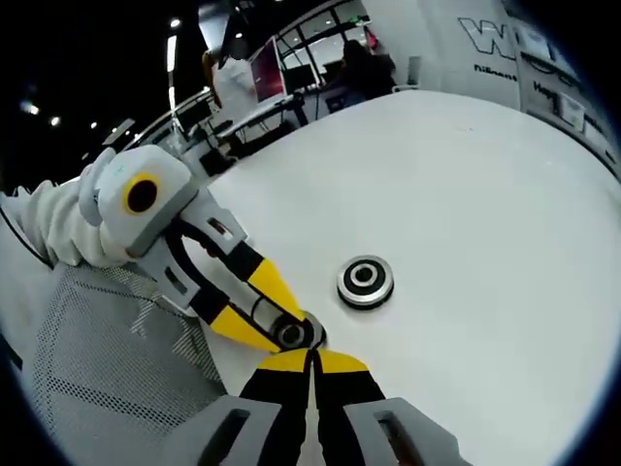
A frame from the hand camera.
- From this vantage point, how far off is the clamped wheel at pixel (292,333), in mm?
- I'd say 135 mm.
- Does the loose wheel at pixel (366,280) appear closer to the camera than the point at (221,341) in this picture?
- yep
- How far is the point at (377,142) from where the picture was taken, in mm?
- I'd say 339 mm.
- Which sits in front relative to the camera, the point at (341,185) or the point at (343,223)?
- The point at (343,223), by the look of it.
- Which one's further back, the point at (274,92) or the point at (447,188)?
- The point at (274,92) lies farther out.
- Quick one: depth of the point at (431,163), in mm?
- The camera is 246 mm from the point at (431,163).
